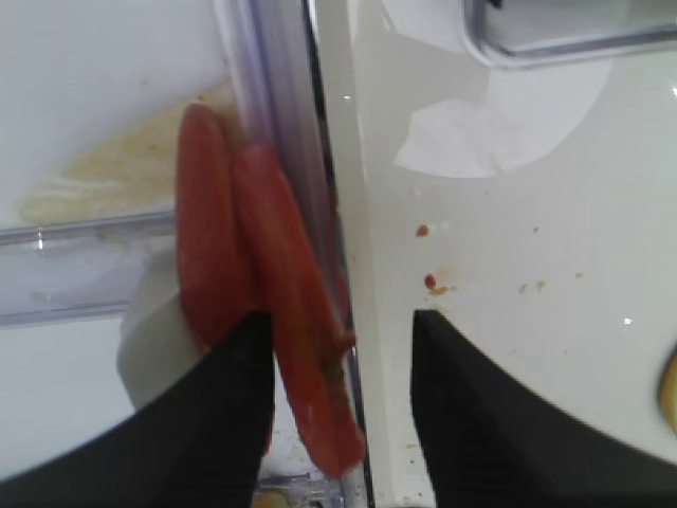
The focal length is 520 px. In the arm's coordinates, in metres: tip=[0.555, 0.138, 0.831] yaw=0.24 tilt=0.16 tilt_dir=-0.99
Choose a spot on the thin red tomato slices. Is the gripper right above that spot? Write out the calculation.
Thin red tomato slices: pixel (298, 307)
Where the gripper would land: (344, 348)
Gap right in the picture ≈ -0.011 m
Gap up in the picture ≈ 0.016 m
Picture right, in the arm's axes = (cos(yaw), sin(yaw)) = (cos(0.24), sin(0.24)) = (0.971, 0.238)
Picture up, in the arm's axes = (-sin(yaw), cos(yaw)) = (-0.238, 0.971)
Move = gap right × picture right + gap up × picture up = -0.011 × (0.971, 0.238) + 0.016 × (-0.238, 0.971) = (-0.014, 0.013) m
New position = tip + move = (0.555, 0.138) + (-0.014, 0.013) = (0.541, 0.151) m
Distance to move = √((-0.014)² + 0.013²) = 0.019 m
Lined up (within 0.02 m)? 0.019 < 0.02, so yes
